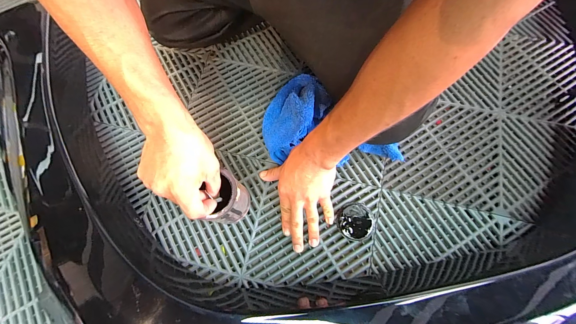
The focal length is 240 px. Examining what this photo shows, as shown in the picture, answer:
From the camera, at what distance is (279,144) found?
1.327 ft

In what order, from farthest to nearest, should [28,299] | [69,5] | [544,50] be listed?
[544,50], [28,299], [69,5]

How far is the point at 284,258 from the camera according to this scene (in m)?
0.41

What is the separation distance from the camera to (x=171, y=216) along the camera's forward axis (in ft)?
1.40

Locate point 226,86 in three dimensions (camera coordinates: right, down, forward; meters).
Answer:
(-0.128, -0.157, 0.501)

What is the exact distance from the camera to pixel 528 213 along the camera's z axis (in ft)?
1.34

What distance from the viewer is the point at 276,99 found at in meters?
0.45

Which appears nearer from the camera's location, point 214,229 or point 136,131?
point 214,229

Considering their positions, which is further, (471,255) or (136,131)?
(136,131)

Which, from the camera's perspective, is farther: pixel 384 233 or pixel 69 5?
pixel 384 233

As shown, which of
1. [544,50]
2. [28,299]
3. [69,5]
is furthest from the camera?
[544,50]

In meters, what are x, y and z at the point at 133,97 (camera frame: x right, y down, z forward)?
(-0.168, -0.070, 0.263)

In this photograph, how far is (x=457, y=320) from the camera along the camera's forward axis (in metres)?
0.28

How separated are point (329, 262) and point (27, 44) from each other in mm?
693

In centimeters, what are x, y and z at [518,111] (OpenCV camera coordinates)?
(45.6, -10.0, 47.8)

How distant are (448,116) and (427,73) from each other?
349 mm

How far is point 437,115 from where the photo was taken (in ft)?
1.56

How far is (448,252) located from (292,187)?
0.913 ft

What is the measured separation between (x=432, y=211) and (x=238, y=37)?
1.707ft

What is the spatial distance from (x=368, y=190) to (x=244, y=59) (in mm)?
370

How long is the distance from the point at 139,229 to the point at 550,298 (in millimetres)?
587

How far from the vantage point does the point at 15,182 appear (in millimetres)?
389

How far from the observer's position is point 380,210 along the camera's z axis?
0.42 metres
